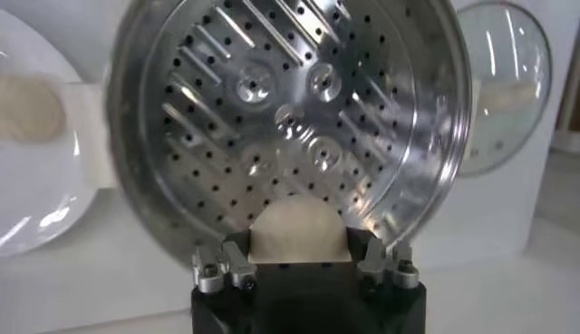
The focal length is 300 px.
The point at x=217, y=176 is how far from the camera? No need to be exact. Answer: 30 cm.
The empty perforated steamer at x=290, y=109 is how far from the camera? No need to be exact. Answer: 30 cm.
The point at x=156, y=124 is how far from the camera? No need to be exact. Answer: 27 cm.
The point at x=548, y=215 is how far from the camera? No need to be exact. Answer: 65 cm.
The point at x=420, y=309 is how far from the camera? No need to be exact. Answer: 14 cm.
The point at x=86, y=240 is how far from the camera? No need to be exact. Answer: 44 cm.
